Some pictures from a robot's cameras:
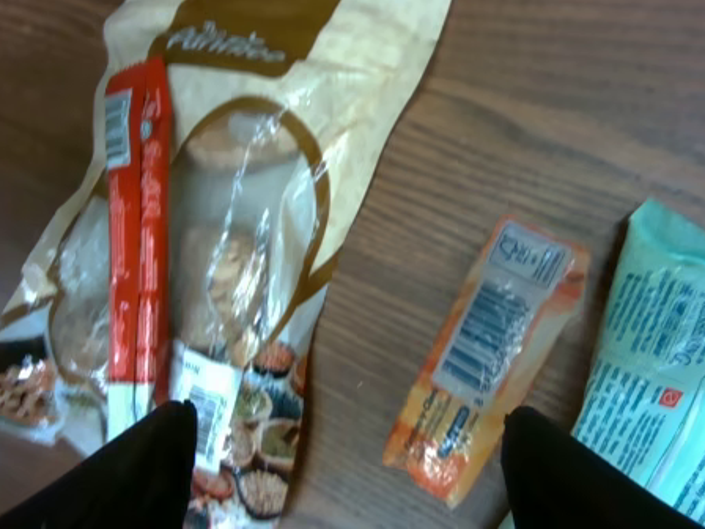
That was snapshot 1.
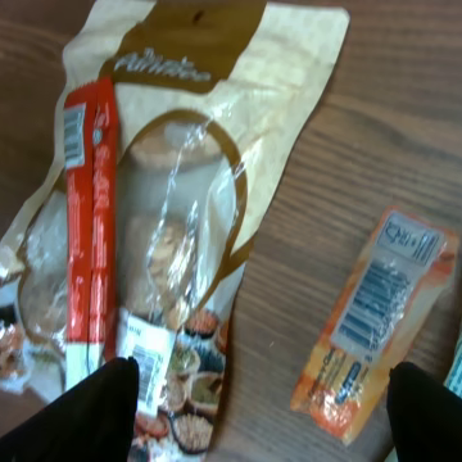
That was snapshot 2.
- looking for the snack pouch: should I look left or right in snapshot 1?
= right
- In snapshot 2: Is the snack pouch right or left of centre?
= right
